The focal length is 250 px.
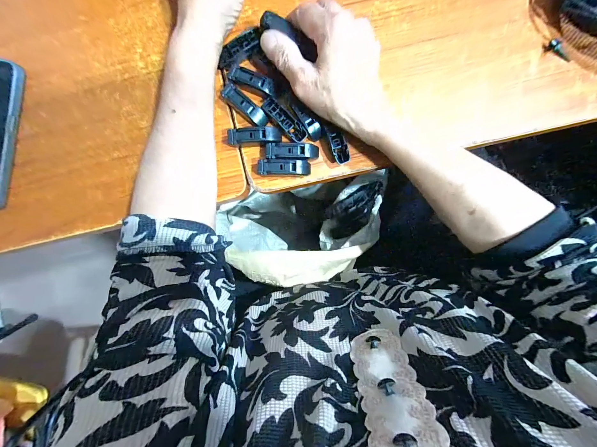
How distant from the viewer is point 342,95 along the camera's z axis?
0.731 feet

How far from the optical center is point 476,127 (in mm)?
281

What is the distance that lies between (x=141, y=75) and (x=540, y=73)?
17.41 inches

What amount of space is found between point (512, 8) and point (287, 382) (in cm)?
43.7

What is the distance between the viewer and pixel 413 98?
277mm

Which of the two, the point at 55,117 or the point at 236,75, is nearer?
the point at 236,75

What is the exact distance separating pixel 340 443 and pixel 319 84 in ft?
0.84

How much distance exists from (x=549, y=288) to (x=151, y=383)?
29.1 cm

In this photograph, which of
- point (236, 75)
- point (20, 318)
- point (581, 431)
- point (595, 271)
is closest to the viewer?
point (581, 431)

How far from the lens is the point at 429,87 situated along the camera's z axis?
279 millimetres

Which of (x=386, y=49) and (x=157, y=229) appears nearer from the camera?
(x=157, y=229)

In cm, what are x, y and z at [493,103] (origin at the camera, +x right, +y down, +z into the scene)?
(21.6, -13.3, 28.2)

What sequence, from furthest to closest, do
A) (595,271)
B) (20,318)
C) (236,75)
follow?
(20,318) → (236,75) → (595,271)

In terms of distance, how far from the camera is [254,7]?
0.924 feet

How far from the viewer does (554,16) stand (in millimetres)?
273

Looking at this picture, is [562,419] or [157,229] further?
[157,229]

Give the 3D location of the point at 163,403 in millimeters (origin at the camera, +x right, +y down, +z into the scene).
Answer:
(-76, 101, 143)

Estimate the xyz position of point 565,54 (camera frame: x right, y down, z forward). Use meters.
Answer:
(0.291, -0.185, 0.278)

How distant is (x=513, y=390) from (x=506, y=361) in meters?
0.02

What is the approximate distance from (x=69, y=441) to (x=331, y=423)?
0.452ft

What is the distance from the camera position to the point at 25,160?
0.978 feet

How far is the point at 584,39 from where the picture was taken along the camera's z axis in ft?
0.90

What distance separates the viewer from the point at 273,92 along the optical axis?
0.27m
